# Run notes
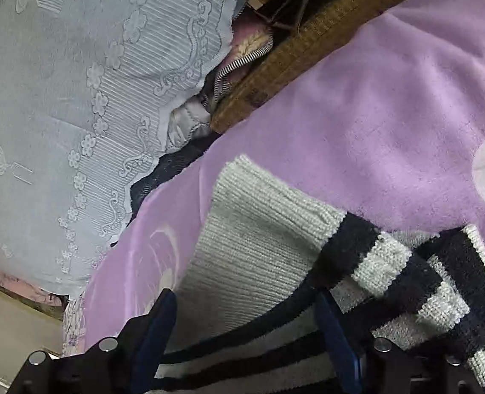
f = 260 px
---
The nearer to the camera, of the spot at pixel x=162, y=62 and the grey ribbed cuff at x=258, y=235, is the grey ribbed cuff at x=258, y=235.
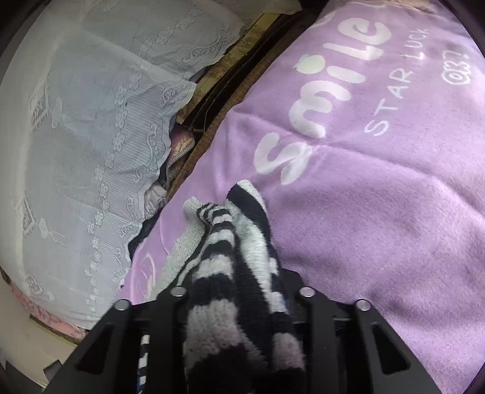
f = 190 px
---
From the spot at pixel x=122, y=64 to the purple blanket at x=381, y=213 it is 543 millimetres.
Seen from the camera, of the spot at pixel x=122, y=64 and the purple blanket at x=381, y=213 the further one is the spot at pixel x=122, y=64.
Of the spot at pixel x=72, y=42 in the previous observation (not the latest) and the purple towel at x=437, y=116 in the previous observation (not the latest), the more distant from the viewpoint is the spot at pixel x=72, y=42 in the previous observation (not the latest).
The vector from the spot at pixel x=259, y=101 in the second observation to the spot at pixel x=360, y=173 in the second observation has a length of 157 millimetres.
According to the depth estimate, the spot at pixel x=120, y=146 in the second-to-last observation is 489 millimetres from the camera.
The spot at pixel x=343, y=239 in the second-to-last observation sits 94 millimetres from the camera.
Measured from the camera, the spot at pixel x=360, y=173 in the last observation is 91 millimetres away.
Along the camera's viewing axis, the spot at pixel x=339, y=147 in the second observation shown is 115 millimetres out.
